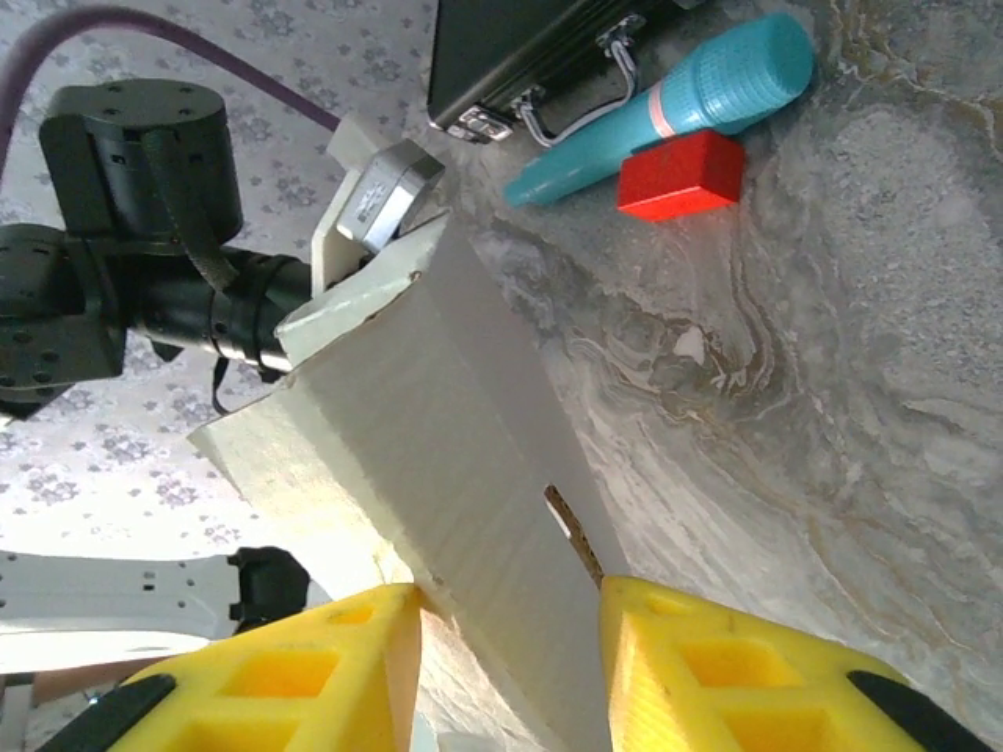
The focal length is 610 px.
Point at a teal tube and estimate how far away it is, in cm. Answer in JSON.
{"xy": [754, 69], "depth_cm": 26.5}
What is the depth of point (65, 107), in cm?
23.9
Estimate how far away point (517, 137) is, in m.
0.502
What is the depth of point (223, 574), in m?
0.490
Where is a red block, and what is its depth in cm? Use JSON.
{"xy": [691, 173], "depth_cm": 29.9}
